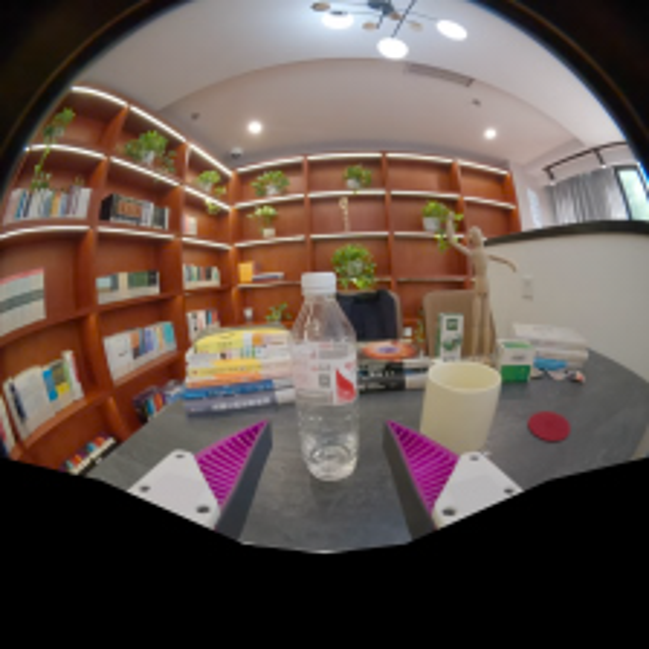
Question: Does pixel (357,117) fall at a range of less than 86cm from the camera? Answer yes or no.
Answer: no

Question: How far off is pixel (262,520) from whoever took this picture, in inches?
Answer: 7.2in

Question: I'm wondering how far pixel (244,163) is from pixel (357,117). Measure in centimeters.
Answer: 133.0cm

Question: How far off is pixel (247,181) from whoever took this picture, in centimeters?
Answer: 242.7cm

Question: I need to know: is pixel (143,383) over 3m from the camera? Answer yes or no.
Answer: no

